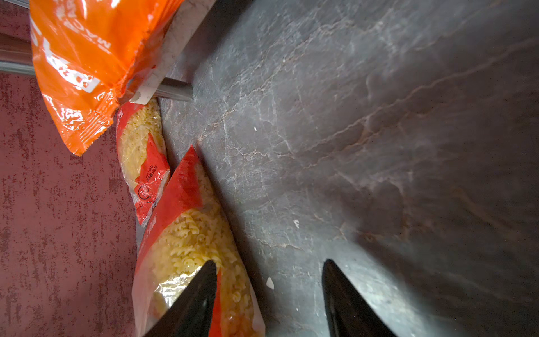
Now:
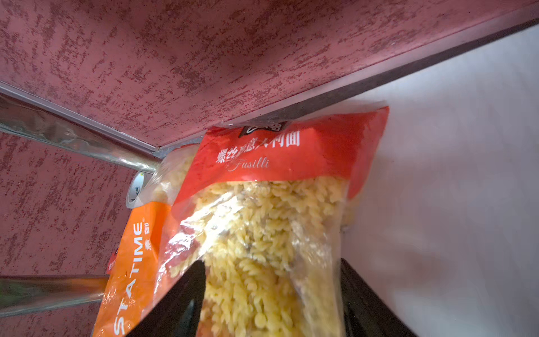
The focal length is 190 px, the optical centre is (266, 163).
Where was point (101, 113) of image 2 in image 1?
out of view
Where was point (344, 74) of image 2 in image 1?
out of view
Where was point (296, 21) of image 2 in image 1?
out of view
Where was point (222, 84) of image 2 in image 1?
out of view
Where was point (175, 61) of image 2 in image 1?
out of view
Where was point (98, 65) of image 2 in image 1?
out of view
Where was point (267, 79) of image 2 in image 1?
out of view
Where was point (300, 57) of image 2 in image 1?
out of view
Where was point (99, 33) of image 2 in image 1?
out of view
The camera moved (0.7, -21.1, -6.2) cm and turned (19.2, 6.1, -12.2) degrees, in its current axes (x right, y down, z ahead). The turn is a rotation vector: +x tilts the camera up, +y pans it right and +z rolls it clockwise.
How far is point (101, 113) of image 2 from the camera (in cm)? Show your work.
In image 1: out of view, so can't triangulate
Estimated depth: about 51.2 cm
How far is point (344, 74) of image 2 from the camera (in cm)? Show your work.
In image 1: out of view, so can't triangulate
Estimated depth: about 29.5 cm
